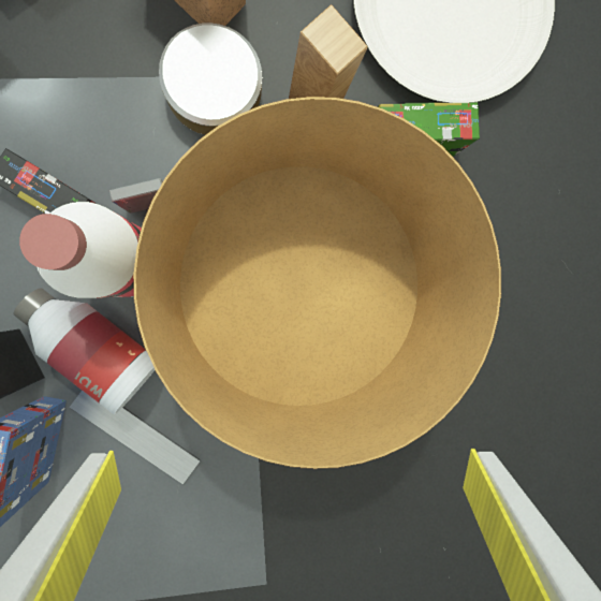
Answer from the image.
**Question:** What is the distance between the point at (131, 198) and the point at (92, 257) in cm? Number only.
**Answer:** 10.5

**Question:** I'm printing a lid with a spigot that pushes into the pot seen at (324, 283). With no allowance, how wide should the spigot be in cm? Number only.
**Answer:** 22.6

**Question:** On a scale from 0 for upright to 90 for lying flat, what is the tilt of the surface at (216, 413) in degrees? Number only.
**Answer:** 2

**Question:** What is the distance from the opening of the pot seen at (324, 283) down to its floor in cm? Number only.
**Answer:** 13.5

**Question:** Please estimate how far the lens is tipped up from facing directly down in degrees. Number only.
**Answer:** 6

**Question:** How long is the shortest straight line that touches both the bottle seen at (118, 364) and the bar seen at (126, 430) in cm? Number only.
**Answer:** 1.0

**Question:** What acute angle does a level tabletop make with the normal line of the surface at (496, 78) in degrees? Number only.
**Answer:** 57

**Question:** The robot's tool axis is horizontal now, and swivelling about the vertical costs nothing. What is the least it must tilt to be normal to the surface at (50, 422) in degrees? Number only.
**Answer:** 0

